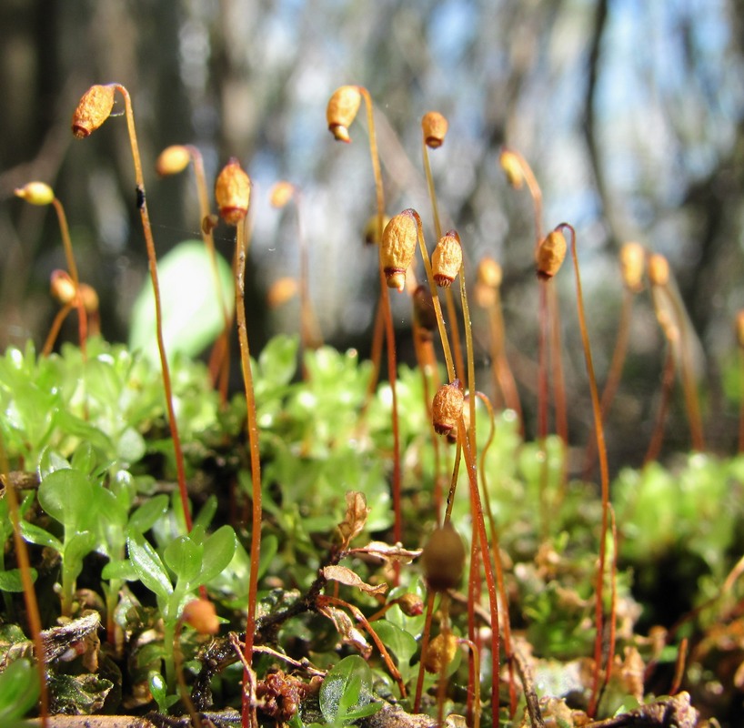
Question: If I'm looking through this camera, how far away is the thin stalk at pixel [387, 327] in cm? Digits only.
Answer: 4.5

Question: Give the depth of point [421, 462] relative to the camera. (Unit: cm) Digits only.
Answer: 5.8

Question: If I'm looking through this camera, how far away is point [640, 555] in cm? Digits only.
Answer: 5.9

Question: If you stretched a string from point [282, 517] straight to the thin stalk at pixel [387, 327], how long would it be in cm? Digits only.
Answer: 1.0

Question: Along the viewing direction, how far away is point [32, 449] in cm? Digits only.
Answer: 4.5

